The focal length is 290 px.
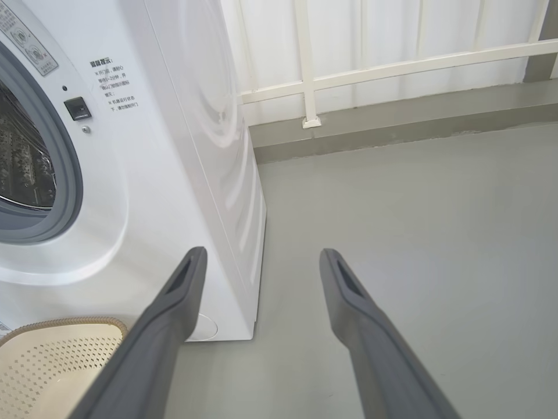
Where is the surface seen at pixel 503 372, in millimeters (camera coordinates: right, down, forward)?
(323, 234, 425)

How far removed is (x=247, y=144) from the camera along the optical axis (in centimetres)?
65.4

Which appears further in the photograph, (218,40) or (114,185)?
(218,40)

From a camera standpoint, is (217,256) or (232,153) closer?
(217,256)

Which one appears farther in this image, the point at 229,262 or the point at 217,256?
the point at 229,262

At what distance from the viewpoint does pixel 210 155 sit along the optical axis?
1.270 ft

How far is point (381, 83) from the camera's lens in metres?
1.126

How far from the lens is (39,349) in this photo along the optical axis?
0.492 m

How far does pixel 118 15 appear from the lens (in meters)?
0.218

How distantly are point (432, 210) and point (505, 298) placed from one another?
260 millimetres

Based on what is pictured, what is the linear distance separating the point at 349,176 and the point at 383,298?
44.9 cm

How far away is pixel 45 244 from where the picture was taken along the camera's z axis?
0.406 m

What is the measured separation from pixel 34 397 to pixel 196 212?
52.8 cm

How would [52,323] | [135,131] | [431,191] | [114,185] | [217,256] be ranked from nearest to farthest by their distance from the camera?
[135,131] < [114,185] < [217,256] < [52,323] < [431,191]

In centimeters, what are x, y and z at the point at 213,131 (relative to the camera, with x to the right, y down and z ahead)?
(-9.6, -11.3, 40.8)

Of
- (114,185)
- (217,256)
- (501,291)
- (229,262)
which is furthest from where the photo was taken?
(501,291)

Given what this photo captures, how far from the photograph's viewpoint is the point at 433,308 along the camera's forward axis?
52.3 centimetres

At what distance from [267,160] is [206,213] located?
753 mm

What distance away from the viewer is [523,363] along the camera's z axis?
0.429 m

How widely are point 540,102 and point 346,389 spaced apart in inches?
42.98

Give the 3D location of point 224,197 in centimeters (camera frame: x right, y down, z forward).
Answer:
(-8.4, -1.8, 42.9)

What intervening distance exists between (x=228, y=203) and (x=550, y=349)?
0.530 meters

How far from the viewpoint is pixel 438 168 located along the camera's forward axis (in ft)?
2.830
